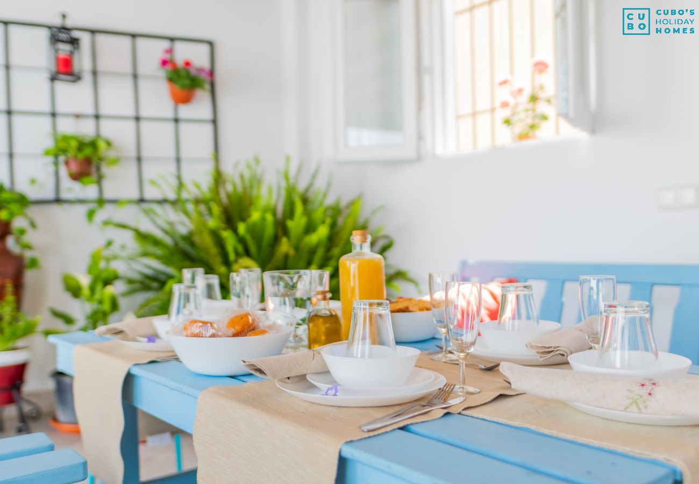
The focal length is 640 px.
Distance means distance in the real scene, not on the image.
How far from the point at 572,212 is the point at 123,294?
238 cm

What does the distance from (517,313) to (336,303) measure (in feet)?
1.89

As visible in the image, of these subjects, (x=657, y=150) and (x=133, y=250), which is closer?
(x=657, y=150)

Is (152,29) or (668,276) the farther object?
(152,29)

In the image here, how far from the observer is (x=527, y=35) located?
3217mm

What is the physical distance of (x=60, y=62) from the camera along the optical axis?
3367 millimetres

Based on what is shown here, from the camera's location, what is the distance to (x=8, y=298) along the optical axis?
3.11 metres

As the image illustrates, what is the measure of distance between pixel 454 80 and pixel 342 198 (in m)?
1.02

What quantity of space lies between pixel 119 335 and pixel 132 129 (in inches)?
97.2

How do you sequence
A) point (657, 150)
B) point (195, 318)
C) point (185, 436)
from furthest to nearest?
point (185, 436), point (657, 150), point (195, 318)

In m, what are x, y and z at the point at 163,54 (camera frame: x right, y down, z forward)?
(-1.10, -1.11, 3.79)

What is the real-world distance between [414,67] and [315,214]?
93 cm

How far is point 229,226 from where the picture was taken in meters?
3.55

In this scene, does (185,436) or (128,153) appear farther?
(128,153)

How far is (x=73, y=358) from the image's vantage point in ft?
5.12

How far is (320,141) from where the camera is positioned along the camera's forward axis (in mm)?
4145

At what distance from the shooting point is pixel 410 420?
0.85 m

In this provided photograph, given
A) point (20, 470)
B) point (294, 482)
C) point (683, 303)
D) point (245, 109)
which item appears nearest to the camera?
point (294, 482)

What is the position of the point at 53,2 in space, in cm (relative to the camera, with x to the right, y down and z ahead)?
(-161, -130, 347)

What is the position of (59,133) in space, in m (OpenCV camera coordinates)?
(-1.58, -0.59, 3.49)

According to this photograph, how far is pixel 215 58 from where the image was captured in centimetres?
398

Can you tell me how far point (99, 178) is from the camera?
11.7ft

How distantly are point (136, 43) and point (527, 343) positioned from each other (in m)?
3.29
